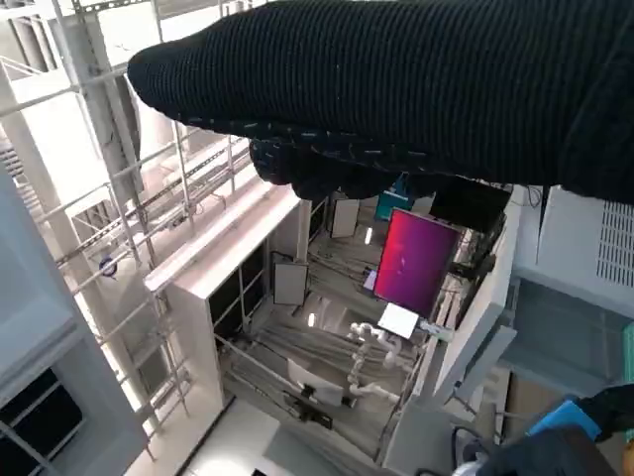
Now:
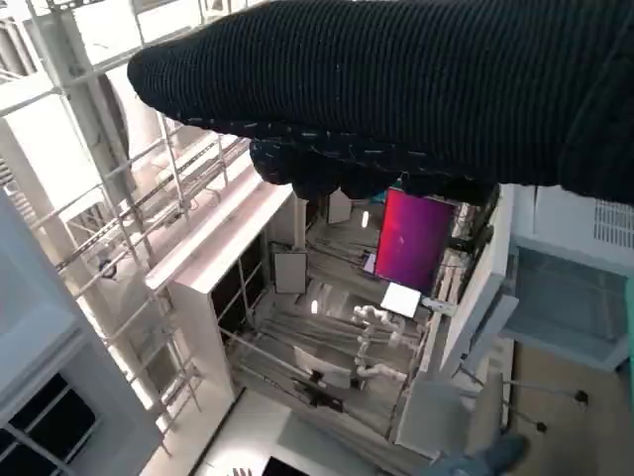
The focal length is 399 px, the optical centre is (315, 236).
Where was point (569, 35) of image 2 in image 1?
on the gripper
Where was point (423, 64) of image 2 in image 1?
on the gripper
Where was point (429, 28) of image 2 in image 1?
on the gripper
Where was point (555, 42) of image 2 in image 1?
on the gripper
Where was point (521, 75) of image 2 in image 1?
on the gripper
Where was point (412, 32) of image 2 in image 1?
on the gripper
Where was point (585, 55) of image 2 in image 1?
on the gripper
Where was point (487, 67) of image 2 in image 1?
on the gripper
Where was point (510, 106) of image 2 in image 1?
on the gripper
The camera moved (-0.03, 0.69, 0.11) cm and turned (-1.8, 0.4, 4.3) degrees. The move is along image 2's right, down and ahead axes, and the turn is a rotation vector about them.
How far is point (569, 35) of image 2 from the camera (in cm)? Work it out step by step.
In image 1: it moves with the camera, so can't triangulate
Depth: about 5.0 cm
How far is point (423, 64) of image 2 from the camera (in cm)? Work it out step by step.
In image 1: it moves with the camera, so can't triangulate
Depth: about 5.8 cm
